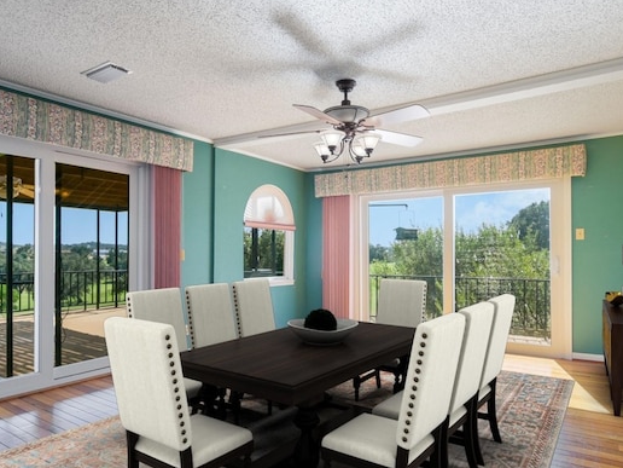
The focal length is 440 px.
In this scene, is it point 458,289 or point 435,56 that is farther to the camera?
point 458,289

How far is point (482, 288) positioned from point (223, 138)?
12.2 ft

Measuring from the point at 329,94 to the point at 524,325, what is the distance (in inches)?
148

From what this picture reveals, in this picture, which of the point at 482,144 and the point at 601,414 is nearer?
the point at 601,414

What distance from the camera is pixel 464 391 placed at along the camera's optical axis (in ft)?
7.14

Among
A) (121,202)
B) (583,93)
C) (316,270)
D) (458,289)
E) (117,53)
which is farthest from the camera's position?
(316,270)

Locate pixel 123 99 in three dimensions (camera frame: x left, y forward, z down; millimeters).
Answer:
(1646, 3848, -1172)

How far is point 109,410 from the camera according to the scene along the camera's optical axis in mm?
3327

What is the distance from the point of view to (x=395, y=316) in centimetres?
394

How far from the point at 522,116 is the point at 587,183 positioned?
1.43 meters

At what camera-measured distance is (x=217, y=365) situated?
2168mm

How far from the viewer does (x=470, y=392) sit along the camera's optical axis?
2.30 m

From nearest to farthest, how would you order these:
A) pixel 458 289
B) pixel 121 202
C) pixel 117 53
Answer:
1. pixel 117 53
2. pixel 121 202
3. pixel 458 289

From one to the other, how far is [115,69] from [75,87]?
2.07ft

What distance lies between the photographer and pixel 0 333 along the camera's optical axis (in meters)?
3.64

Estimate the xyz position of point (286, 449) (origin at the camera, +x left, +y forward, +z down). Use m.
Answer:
(0.14, 2.40, 1.19)

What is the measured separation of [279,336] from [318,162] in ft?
12.6

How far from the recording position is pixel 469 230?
5.74 metres

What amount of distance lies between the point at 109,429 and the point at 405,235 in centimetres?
446

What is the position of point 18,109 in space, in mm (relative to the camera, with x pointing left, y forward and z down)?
(2329, 3470, -987)

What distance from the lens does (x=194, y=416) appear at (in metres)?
2.13

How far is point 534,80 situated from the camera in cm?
336

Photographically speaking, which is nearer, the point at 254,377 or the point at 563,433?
the point at 254,377
